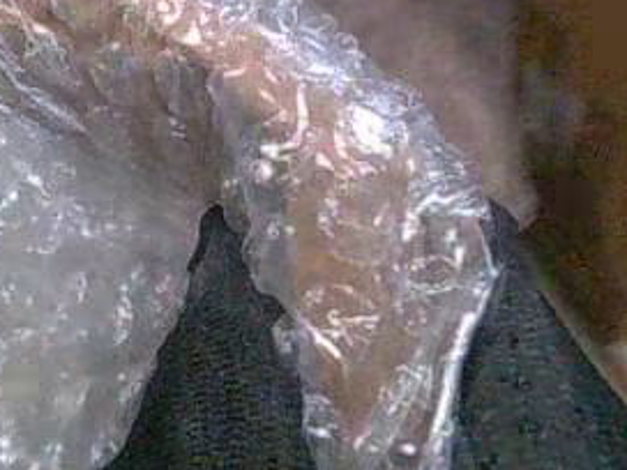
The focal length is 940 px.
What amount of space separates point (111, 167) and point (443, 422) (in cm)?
6.0

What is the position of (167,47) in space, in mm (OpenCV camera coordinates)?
(-15, -19, 93)

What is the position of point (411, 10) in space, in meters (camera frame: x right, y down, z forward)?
(0.084, -0.193, 0.803)

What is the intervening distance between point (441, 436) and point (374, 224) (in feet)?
0.05

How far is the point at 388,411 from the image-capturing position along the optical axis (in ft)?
0.22

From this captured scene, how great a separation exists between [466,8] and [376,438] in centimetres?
78.0

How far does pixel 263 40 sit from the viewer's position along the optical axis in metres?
0.09

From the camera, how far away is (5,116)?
11.4 centimetres

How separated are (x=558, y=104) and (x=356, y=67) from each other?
98.4cm

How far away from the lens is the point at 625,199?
95.5 cm

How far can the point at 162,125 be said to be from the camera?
0.10 metres

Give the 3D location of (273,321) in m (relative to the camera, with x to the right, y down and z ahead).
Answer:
(-0.003, 0.006, 0.069)

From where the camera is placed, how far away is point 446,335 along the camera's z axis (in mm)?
68

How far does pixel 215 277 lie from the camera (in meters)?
0.07

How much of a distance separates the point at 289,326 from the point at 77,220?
0.178 feet

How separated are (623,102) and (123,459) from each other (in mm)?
927

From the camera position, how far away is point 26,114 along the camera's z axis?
0.11 meters

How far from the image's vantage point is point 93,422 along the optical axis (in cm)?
11.5
